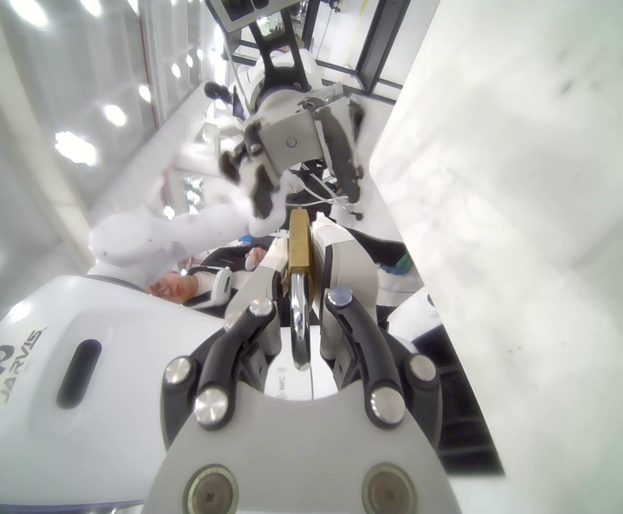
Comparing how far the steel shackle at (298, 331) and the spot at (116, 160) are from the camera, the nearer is the steel shackle at (298, 331).
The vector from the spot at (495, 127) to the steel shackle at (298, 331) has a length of 30.2 centimetres.
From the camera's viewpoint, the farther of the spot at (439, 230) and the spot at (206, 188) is the spot at (206, 188).
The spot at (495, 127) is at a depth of 24.2 centimetres.
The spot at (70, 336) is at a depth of 23.4 centimetres.
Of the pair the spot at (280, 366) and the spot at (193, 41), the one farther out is the spot at (193, 41).
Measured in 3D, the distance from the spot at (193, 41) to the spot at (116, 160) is 281.4 centimetres.
